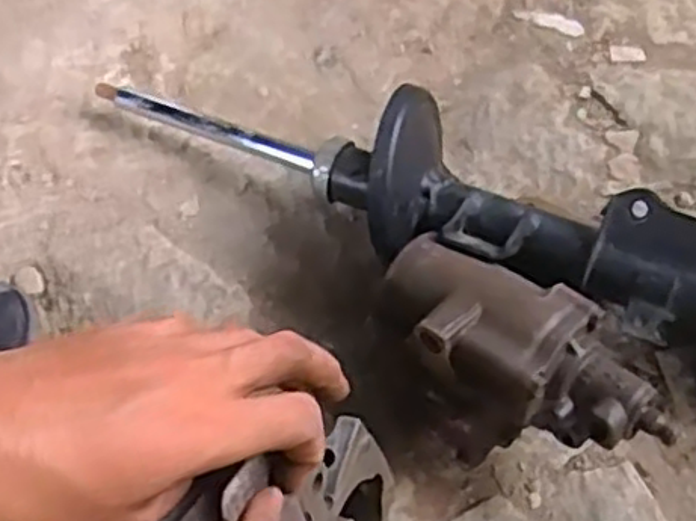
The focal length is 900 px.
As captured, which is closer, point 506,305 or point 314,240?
point 506,305

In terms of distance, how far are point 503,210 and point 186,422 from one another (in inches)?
18.70

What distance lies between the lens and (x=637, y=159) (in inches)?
34.54

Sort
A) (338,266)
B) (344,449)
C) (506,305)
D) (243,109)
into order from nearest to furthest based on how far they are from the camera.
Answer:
(344,449)
(506,305)
(338,266)
(243,109)

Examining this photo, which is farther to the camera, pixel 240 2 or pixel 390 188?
pixel 240 2

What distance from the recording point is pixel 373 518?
61.8cm

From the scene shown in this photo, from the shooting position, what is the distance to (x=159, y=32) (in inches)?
38.16

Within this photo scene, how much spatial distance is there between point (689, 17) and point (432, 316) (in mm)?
532

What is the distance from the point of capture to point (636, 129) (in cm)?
88.8

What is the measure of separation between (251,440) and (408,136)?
0.45 m

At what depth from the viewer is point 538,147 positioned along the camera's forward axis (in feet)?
2.86

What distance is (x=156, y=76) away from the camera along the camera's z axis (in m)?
0.94

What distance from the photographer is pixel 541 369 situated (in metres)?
0.61

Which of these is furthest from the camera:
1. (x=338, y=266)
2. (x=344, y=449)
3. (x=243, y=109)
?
(x=243, y=109)

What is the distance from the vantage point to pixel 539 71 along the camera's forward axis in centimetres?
92.5

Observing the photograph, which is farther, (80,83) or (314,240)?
(80,83)

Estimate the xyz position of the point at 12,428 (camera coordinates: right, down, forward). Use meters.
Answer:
(-0.101, 0.051, 0.276)

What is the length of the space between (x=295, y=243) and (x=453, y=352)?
0.25 m

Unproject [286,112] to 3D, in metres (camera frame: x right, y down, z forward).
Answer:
(-0.062, -0.148, 0.915)

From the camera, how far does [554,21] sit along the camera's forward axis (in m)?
0.96

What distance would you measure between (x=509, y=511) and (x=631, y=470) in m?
0.10

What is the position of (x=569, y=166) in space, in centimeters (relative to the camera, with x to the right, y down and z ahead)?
(21.5, -9.1, 86.7)

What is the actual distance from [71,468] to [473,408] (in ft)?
1.33
